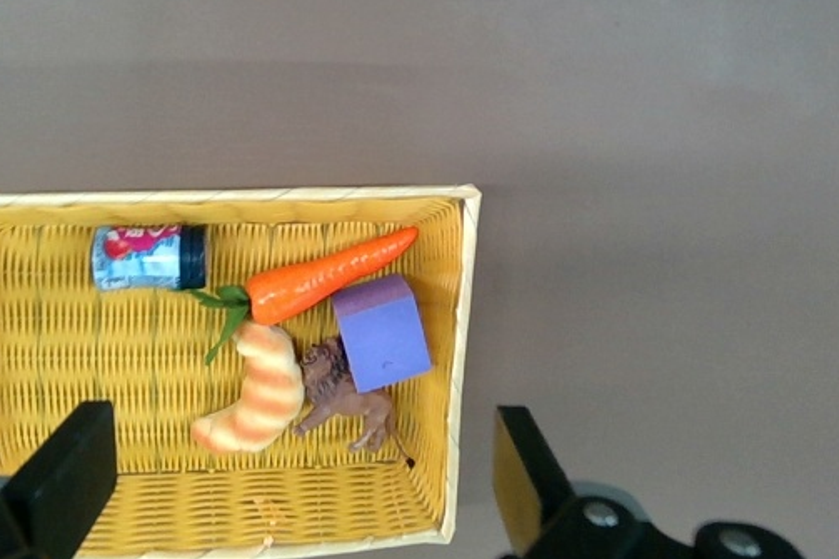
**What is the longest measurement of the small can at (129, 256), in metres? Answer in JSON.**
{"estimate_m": 0.077}

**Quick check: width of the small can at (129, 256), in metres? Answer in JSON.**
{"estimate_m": 0.043}

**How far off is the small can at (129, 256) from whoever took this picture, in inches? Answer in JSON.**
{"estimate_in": 18.0}

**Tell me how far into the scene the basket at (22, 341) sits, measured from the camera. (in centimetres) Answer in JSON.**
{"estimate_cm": 50.6}

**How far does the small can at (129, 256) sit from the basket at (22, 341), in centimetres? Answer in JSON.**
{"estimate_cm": 13.5}

